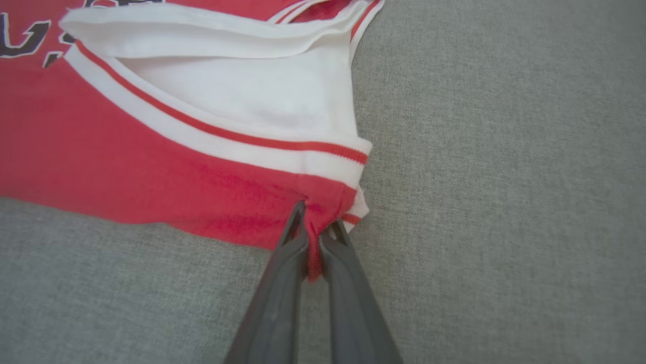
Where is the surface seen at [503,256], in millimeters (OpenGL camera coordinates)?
(72, -30, -98)

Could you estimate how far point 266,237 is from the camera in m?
0.10

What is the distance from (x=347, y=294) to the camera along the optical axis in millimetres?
62

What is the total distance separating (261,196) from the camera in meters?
0.10

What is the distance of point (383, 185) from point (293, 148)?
0.04 meters

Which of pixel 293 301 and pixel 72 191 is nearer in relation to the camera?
pixel 293 301

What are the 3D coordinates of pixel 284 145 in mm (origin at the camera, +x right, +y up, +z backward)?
(-16, 15, -106)

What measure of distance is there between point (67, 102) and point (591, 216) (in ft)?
0.83

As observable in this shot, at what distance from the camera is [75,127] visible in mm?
113

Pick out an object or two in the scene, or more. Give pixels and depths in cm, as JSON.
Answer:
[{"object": "red fabric", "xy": [126, 152], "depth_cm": 10.9}]

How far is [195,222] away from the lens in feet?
0.33

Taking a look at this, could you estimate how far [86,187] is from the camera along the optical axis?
0.341 feet

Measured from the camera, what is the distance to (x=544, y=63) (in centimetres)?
14.3

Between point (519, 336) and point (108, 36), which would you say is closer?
point (519, 336)

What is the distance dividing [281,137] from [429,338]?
9.6 centimetres

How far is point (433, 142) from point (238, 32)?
0.11 metres

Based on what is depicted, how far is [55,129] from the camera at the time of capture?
0.11 meters

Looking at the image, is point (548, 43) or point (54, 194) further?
point (548, 43)
